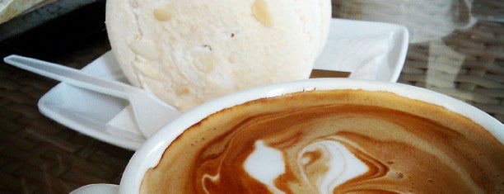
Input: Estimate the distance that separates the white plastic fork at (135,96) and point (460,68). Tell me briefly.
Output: The straight-line distance between the white plastic fork at (135,96) and point (460,68) is 161 mm.
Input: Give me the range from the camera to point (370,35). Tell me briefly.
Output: The distance between the lens and point (370,35) is 389 mm.
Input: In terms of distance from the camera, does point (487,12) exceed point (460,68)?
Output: Yes.
